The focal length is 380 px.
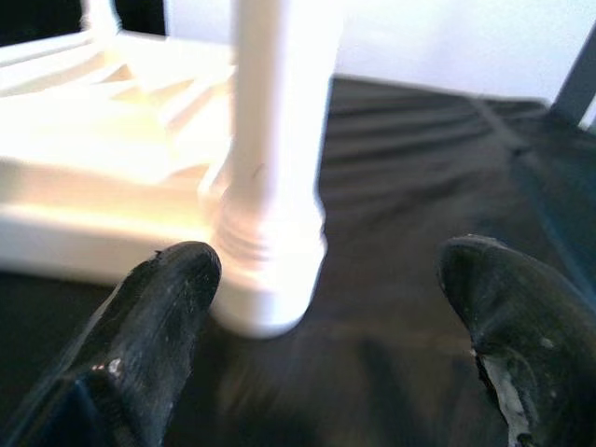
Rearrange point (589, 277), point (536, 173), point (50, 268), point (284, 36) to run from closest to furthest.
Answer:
1. point (284, 36)
2. point (50, 268)
3. point (589, 277)
4. point (536, 173)

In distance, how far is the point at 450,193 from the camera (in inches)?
13.74

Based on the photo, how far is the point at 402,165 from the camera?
392 millimetres

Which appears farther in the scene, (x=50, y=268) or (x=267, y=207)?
(x=50, y=268)

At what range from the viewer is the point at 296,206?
0.16 m

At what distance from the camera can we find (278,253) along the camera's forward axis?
16.4 cm

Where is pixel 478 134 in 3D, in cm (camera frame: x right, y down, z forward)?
(24.6, -12.1, 50.7)

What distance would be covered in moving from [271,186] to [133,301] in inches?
3.65

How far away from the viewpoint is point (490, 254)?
8.1 cm

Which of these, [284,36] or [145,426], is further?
[284,36]

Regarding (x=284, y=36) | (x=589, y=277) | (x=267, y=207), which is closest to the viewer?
(x=284, y=36)

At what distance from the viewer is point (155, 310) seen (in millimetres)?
67

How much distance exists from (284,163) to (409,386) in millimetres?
114

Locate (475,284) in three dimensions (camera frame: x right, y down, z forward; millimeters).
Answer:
(40, 14, 85)

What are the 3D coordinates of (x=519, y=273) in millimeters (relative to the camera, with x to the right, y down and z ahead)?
(43, 10, 72)

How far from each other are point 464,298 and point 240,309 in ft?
0.38

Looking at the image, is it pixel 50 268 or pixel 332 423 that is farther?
pixel 50 268

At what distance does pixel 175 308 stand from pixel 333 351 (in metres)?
0.12

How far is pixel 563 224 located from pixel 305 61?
0.30 meters

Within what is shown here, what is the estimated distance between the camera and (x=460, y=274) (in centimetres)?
9.1

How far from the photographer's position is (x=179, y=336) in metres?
0.07

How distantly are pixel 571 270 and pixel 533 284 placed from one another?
0.813 ft

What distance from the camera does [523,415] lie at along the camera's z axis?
6.9 cm
